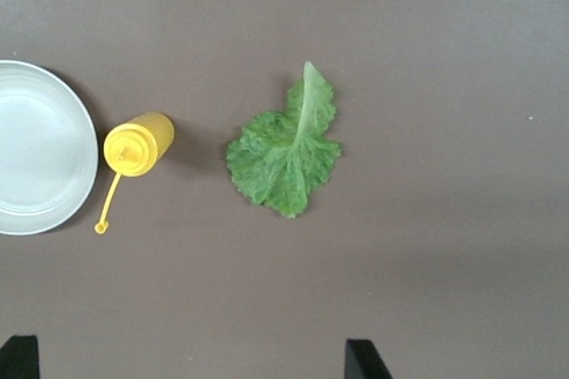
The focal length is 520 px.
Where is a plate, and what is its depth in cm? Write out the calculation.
Location: (10, 135)
Edges: (11, 61), (11, 234)
Apparent size = 234 - 61 = 173 px
Actual size ~ 19.7 cm
Distance = focal length * actual size / apparent size = 520 * 19.7 / 173 = 59.2 cm
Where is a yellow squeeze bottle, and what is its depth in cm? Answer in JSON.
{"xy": [136, 144], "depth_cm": 44.6}
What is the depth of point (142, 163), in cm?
45.0
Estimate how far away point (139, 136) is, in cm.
44.6
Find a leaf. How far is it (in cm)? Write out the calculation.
Location: (279, 159)
Edges: (246, 196), (334, 106)
Apparent size = sqrt((334 - 246)**2 + (196 - 106)**2) = 126 px
Actual size ~ 13.9 cm
Distance = focal length * actual size / apparent size = 520 * 13.9 / 126 = 57.4 cm
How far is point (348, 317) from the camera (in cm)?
62.8
